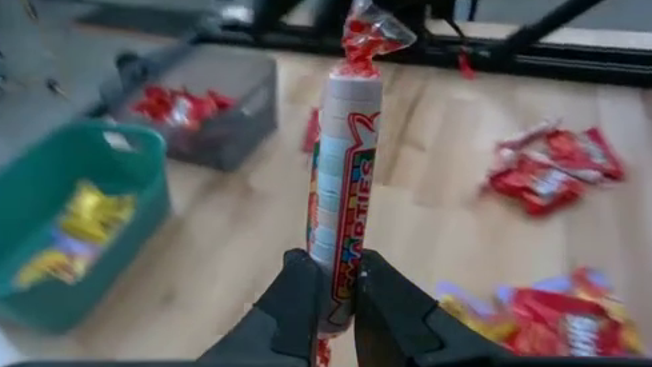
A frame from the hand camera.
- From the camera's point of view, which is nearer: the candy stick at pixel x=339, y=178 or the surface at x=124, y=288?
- the candy stick at pixel x=339, y=178
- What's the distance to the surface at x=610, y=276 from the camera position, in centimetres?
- 36.5 cm
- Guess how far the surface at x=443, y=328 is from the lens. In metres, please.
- 0.068 m
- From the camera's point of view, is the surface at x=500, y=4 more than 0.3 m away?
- yes
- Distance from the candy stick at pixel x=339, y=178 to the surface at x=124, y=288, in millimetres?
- 348 mm
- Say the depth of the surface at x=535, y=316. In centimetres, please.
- 31.1 cm
